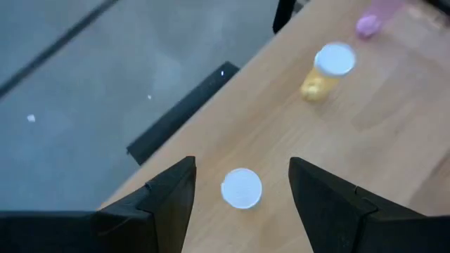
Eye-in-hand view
For the pink bottle seen at [380, 11] to be deleted by the crop, which half of the frame should be trimmed off, left or right? Return JSON.
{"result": "right"}
If the items were listed from top to bottom as they appear in the image, would the pink bottle seen at [380, 11] come after the yellow bottle seen at [335, 59]? Return JSON.
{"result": "no"}
From the wrist camera's view, which side of the yellow bottle seen at [335, 59] faces toward the gripper: right or left? Return JSON.
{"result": "left"}
